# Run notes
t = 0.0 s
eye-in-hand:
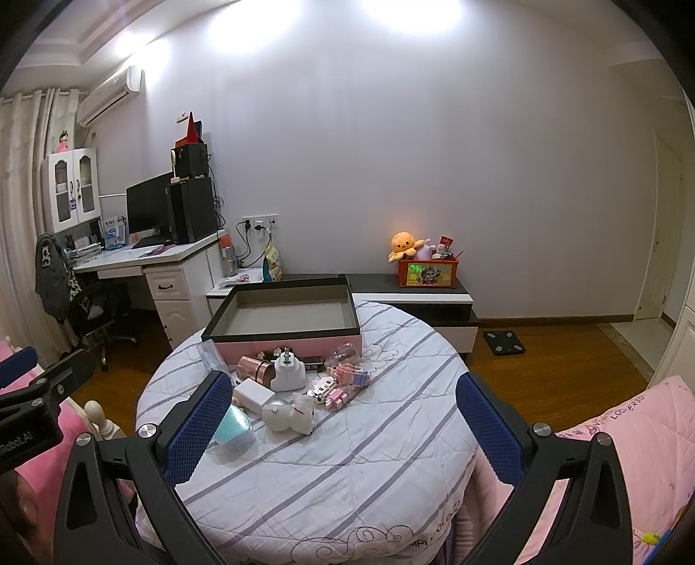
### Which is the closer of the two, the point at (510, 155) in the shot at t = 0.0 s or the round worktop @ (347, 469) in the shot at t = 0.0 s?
The nearer one is the round worktop @ (347, 469) in the shot at t = 0.0 s.

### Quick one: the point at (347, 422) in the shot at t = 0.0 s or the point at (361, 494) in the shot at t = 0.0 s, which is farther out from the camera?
The point at (347, 422) in the shot at t = 0.0 s is further.

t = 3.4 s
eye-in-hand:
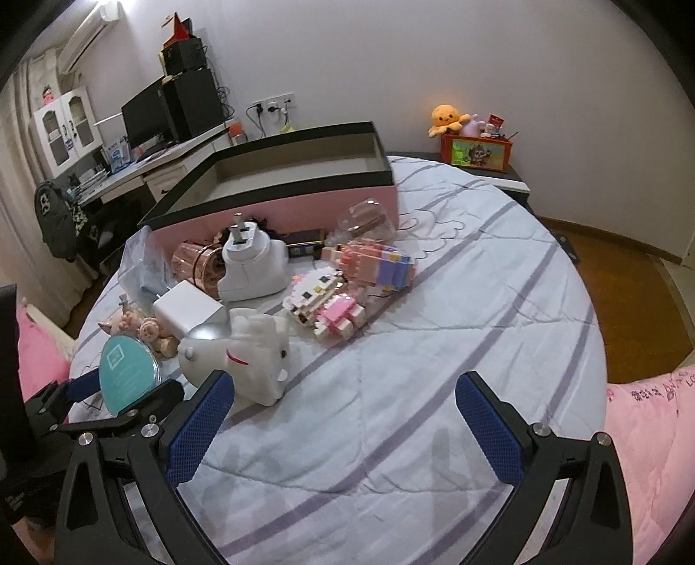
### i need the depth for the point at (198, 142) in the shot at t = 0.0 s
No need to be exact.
Maybe 4 feet.

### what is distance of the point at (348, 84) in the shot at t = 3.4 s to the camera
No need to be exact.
It's roughly 3 feet from the lens.

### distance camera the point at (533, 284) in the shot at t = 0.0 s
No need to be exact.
The camera is 5 feet from the point at (533, 284) in the shot at t = 0.0 s.

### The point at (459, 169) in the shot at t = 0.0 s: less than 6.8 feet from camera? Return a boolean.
true

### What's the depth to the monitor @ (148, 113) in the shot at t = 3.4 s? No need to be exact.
Approximately 3 feet.

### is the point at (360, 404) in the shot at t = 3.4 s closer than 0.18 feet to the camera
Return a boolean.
false

